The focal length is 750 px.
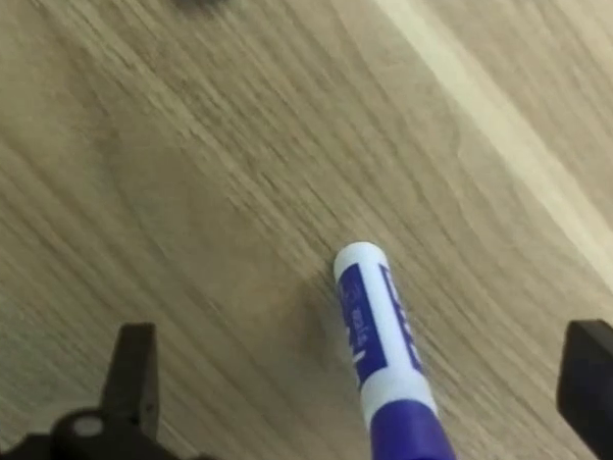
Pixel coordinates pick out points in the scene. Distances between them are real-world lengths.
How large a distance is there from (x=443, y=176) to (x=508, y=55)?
1.61 inches

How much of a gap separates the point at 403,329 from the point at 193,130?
93 millimetres

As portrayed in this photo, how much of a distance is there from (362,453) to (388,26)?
156mm

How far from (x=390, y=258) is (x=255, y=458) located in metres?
0.096

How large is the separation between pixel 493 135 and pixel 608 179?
4.0cm

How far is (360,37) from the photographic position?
9.21 inches

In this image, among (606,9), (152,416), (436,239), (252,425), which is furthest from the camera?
(252,425)

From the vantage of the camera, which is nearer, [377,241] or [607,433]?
[607,433]

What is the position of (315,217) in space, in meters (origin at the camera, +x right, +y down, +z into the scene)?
(0.003, -0.004, 0.253)

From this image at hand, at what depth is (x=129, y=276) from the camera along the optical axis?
25.9 cm

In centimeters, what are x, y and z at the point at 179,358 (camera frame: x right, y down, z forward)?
(-4.7, 4.7, 27.0)

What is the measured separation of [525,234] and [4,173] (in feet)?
0.575

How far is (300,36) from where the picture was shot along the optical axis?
9.19 inches

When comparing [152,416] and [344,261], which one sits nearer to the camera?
[152,416]

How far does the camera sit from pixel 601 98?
0.242 m

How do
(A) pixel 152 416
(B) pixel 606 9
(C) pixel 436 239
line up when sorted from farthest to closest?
(C) pixel 436 239, (B) pixel 606 9, (A) pixel 152 416

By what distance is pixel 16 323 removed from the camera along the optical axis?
265mm

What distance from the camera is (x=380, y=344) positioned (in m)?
0.202

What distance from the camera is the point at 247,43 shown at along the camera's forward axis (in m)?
0.234

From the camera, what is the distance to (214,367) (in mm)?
271

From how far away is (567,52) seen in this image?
23.7 centimetres

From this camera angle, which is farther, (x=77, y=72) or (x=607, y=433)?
(x=77, y=72)

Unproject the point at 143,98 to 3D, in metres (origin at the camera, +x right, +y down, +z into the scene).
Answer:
(-0.052, -0.042, 0.238)
